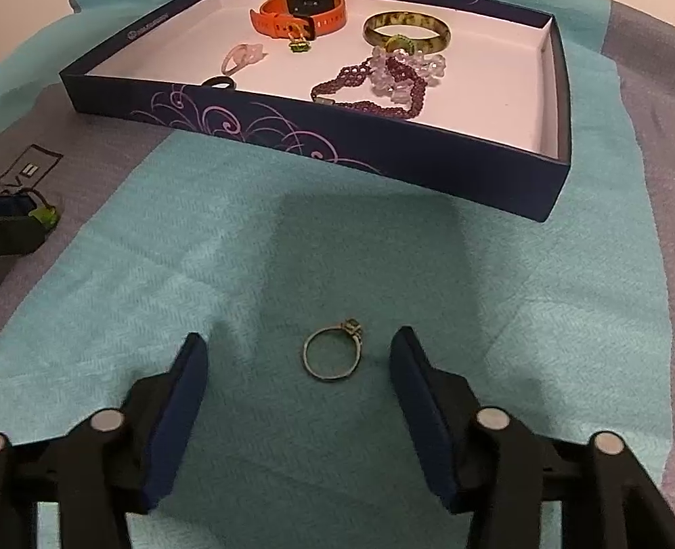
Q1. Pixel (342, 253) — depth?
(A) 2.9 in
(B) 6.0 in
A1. (B)

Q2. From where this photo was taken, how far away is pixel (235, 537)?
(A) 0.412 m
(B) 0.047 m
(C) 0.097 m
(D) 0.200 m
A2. (C)

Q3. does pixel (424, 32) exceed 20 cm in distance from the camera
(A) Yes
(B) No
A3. (A)

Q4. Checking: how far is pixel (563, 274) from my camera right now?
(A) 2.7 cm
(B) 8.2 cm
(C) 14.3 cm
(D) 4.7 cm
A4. (C)

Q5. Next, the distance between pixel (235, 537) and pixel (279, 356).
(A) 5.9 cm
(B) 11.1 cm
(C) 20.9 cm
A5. (A)

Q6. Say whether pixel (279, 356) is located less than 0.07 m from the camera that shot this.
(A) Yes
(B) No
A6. (B)

